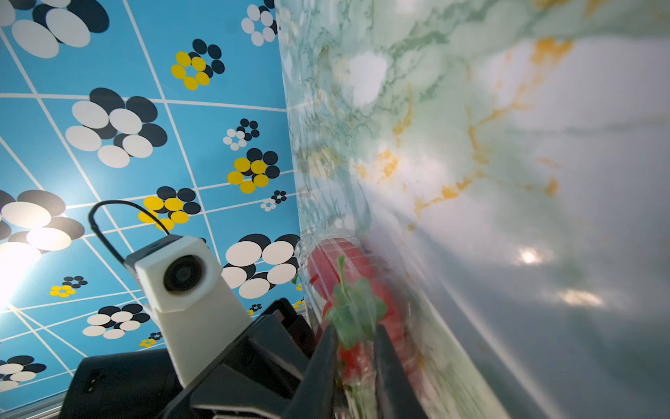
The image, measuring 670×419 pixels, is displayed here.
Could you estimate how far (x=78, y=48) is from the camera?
11.35 inches

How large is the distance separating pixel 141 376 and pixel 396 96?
0.824 feet

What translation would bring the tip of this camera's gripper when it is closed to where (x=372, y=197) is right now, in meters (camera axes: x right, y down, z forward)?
(0.013, -0.055, 0.032)

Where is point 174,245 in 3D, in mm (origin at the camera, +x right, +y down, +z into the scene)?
(-105, 23, 141)

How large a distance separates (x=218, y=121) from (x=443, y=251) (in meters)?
0.420

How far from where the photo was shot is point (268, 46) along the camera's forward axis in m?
0.360

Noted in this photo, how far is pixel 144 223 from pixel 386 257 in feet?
1.648

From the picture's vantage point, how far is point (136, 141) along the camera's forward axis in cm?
36.0

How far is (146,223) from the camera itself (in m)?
0.434

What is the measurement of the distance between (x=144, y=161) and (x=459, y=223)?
18.87 inches

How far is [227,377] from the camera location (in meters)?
0.130

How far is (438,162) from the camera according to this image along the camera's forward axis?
7.8cm

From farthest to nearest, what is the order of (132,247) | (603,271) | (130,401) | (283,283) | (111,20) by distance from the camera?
(283,283), (132,247), (111,20), (130,401), (603,271)

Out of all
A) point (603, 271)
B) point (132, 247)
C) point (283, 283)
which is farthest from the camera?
point (283, 283)

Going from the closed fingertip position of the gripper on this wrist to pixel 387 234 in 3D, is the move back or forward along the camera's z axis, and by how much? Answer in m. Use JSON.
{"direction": "forward", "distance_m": 0.024}

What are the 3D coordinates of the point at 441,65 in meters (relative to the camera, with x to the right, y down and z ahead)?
(0.028, -0.039, 0.070)

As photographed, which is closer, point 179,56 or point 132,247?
point 179,56

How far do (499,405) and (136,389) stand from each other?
0.233 meters

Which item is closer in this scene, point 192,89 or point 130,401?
point 130,401

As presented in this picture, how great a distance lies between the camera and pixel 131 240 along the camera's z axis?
17.29 inches

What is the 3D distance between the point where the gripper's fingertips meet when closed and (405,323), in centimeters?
3.3

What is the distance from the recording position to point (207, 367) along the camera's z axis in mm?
143

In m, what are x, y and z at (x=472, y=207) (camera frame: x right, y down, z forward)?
(0.036, 0.001, 0.068)

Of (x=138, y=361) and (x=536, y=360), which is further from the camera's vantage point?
(x=138, y=361)

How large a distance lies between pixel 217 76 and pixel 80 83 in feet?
0.530

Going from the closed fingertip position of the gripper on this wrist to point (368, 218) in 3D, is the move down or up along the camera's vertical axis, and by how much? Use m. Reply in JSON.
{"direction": "up", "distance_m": 0.043}

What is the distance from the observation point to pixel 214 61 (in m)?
0.345
